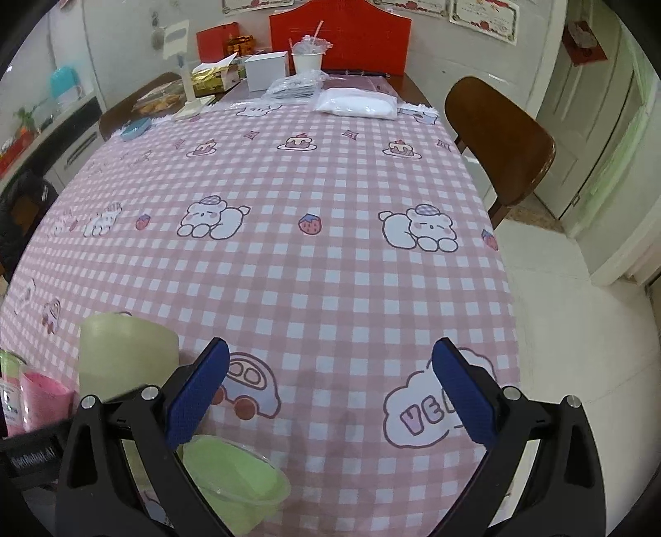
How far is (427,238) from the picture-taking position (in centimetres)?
23.3

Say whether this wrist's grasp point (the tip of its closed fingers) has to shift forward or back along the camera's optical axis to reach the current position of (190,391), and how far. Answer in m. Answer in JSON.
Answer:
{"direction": "back", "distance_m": 0.059}

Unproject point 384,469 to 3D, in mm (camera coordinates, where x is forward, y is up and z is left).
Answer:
(129, -134, -37)

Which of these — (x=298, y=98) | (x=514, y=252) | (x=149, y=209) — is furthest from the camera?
(x=514, y=252)

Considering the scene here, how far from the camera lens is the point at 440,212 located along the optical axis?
253 mm

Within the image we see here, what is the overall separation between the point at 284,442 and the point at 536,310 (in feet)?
4.50

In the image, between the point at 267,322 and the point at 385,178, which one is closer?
the point at 267,322

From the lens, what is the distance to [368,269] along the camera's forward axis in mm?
214

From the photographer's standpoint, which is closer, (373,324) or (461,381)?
(461,381)

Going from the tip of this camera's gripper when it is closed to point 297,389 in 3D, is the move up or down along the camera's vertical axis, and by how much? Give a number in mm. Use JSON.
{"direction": "down", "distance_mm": 46}

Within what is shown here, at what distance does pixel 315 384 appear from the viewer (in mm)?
163

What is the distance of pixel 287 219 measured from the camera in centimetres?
24.5

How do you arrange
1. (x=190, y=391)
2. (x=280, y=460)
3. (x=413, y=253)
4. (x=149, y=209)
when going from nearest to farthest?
(x=190, y=391) < (x=280, y=460) < (x=413, y=253) < (x=149, y=209)

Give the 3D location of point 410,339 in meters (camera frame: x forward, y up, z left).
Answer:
(0.181, -0.053, -0.060)

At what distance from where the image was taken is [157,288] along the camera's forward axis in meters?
0.20

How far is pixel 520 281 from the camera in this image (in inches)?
41.80

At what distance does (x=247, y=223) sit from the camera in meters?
0.24

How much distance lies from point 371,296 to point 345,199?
11.3 cm

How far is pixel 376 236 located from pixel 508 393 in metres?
0.19

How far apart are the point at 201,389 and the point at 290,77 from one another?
609 mm

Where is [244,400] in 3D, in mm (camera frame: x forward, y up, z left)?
(155, -93, 60)

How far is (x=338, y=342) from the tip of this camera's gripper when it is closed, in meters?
0.05

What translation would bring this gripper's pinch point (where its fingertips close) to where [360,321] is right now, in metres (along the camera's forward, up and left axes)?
(0.060, -0.003, -0.022)

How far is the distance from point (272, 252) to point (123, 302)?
16.6cm

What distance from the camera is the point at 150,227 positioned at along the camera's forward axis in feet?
0.80

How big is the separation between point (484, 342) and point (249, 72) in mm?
675

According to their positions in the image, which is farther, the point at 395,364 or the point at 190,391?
the point at 395,364
